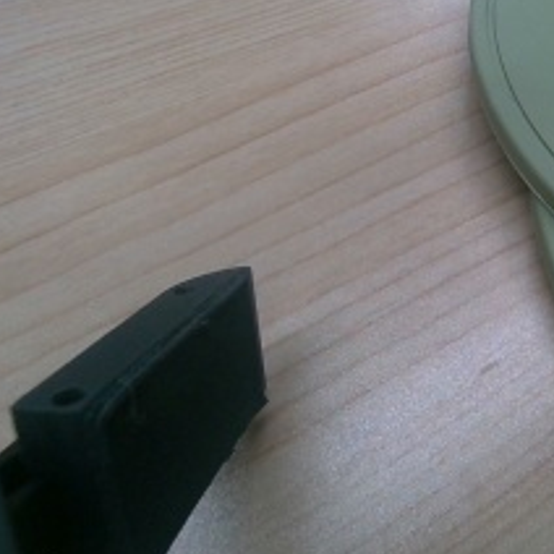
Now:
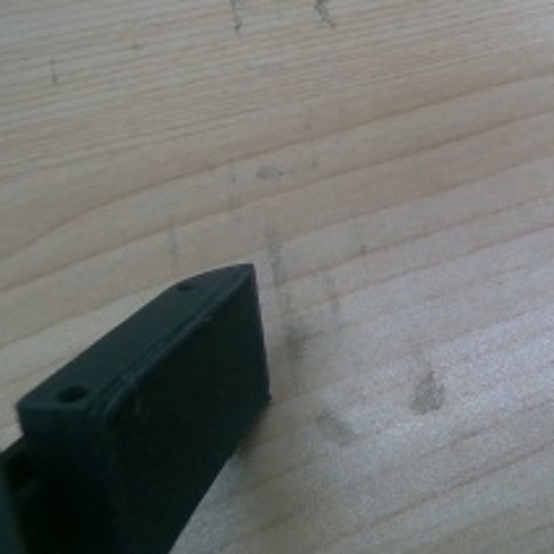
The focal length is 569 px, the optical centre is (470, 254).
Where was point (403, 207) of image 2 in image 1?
out of view
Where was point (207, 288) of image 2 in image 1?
on the gripper
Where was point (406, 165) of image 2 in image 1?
out of view
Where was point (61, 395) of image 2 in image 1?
on the gripper
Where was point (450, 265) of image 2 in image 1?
[18, 377]
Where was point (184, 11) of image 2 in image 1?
out of view
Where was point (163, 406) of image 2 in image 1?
on the gripper
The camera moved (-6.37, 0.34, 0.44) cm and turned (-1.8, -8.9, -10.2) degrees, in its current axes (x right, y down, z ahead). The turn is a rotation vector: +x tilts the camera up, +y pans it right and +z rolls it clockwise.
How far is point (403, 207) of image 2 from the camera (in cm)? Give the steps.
Match in image 1: out of view, so can't triangulate
Depth by eye ≈ 11.5 cm
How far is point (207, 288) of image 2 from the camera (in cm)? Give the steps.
Match in image 1: it moves with the camera, so can't triangulate
Depth by eye ≈ 7.8 cm
